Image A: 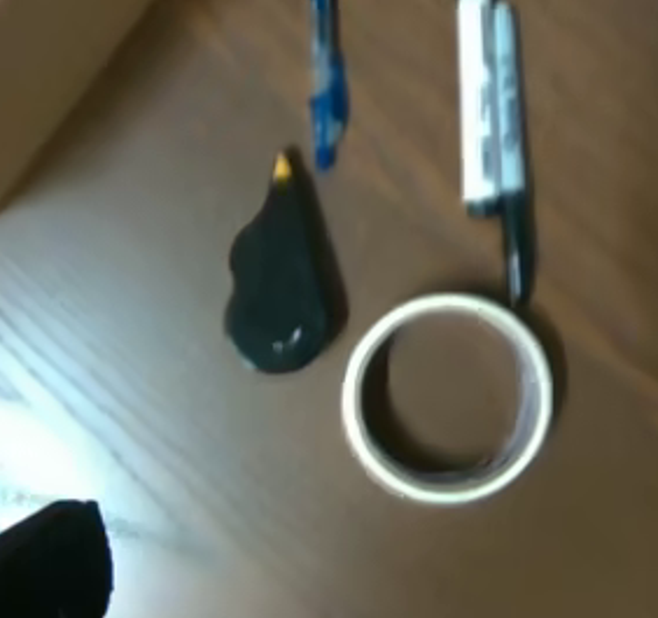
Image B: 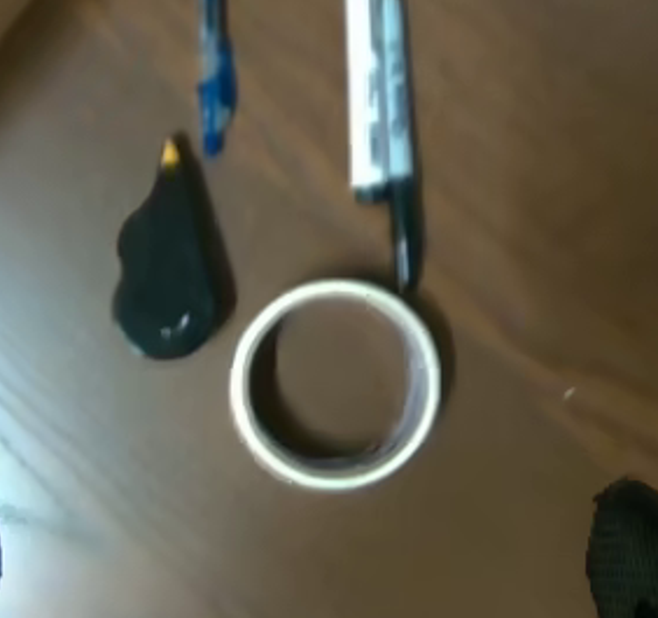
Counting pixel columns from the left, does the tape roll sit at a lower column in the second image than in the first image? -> yes
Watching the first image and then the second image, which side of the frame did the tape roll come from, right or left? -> right
